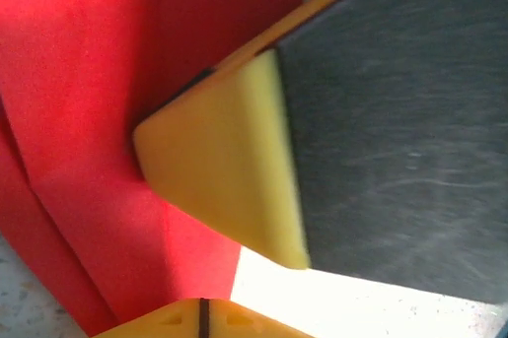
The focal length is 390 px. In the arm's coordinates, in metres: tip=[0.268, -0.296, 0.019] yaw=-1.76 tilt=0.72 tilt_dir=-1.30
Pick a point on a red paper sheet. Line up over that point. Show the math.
Red paper sheet: at (93, 31)
Spot straight below the gripper: (182, 304)
Gap right in the image ≈ -0.023 m
Gap up in the image ≈ 0.065 m
Image right, in the arm's axes = (cos(yaw), sin(yaw)) = (cos(-1.76), sin(-1.76)) = (-0.188, -0.982)
Image up, in the arm's axes = (-sin(yaw), cos(yaw)) = (0.982, -0.188)
Move = gap right × image right + gap up × image up = -0.023 × (-0.188, -0.982) + 0.065 × (0.982, -0.188) = (0.068, 0.010) m
New position = tip + move = (0.268, -0.296) + (0.068, 0.010) = (0.336, -0.286) m
Distance to move = √(0.068² + 0.010²) = 0.069 m
Already lined up (within 0.02 m)? 0.069 ≥ 0.02, so no
